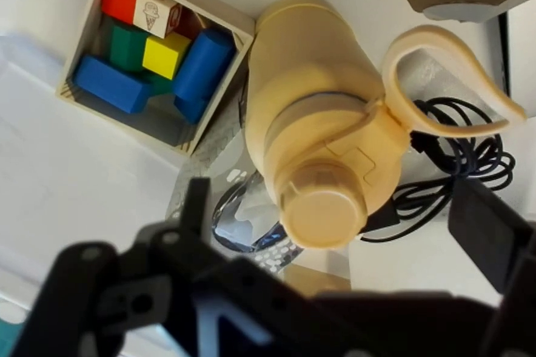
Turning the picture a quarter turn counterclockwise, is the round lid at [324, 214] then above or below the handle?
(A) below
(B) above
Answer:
A
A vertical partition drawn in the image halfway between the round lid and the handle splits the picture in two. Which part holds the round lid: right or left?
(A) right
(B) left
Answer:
B
